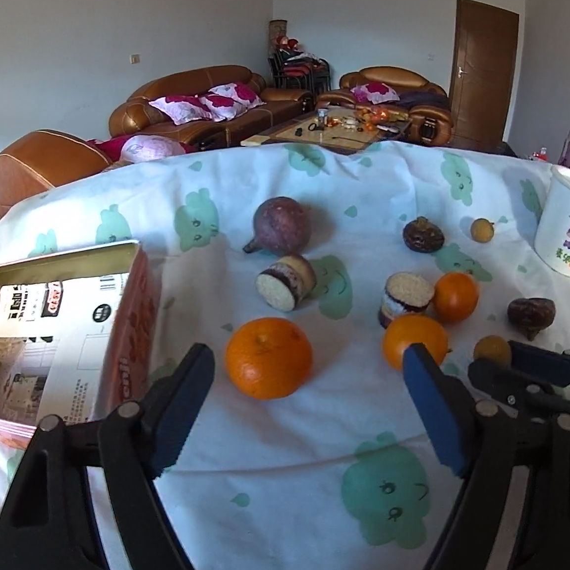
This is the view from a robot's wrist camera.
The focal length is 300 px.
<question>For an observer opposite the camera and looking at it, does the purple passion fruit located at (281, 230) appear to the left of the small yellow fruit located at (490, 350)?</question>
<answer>no</answer>
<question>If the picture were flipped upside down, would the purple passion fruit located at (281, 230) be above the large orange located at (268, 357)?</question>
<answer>no</answer>
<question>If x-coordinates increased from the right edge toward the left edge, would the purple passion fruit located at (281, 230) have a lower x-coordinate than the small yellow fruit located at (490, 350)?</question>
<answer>no</answer>
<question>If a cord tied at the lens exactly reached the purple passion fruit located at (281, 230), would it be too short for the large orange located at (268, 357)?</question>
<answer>no</answer>
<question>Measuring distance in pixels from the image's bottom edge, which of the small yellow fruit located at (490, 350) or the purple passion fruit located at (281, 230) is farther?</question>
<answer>the purple passion fruit</answer>
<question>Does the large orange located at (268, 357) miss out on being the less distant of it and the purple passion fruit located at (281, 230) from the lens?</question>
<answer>no</answer>
